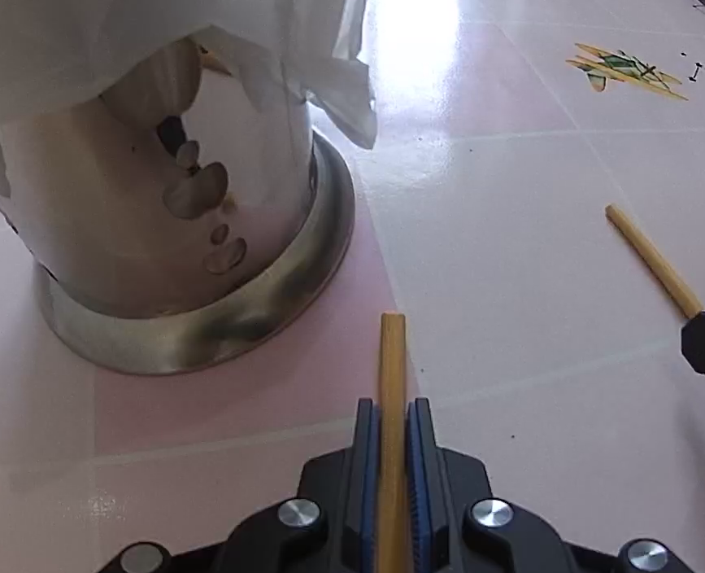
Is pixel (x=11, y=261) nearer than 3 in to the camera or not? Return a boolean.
False

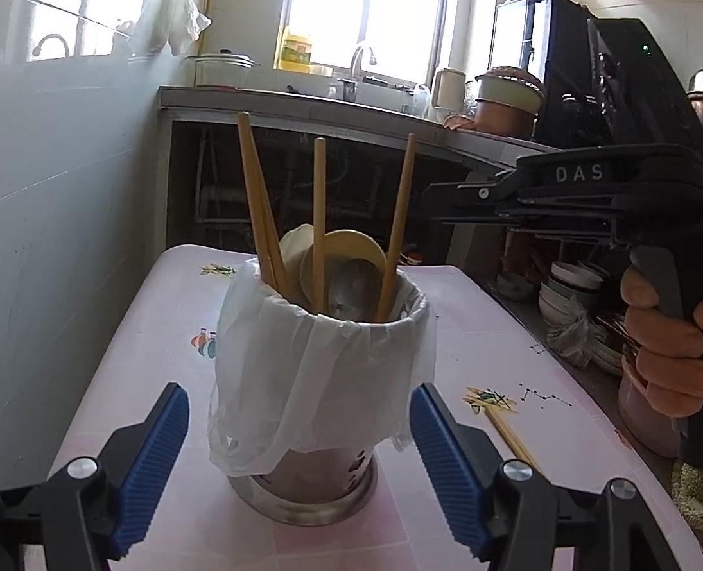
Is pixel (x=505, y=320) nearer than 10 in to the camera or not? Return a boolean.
False

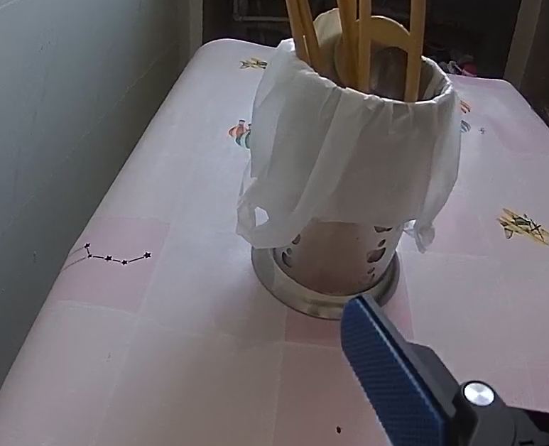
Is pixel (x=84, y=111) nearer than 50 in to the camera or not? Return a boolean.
True

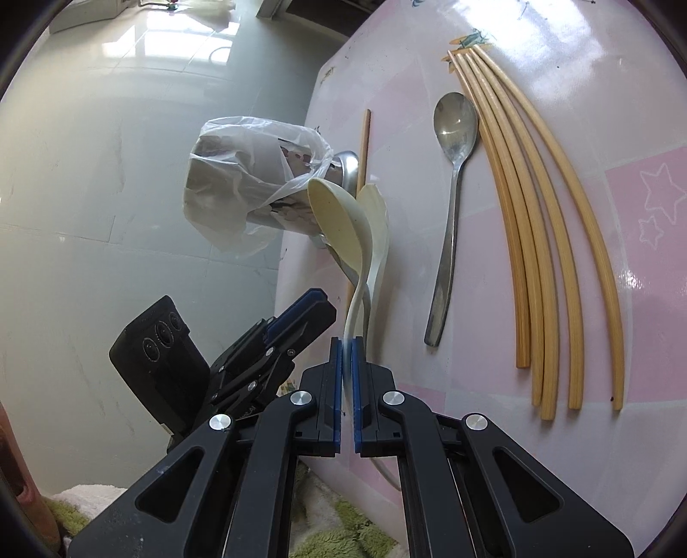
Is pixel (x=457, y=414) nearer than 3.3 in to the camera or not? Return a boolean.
False

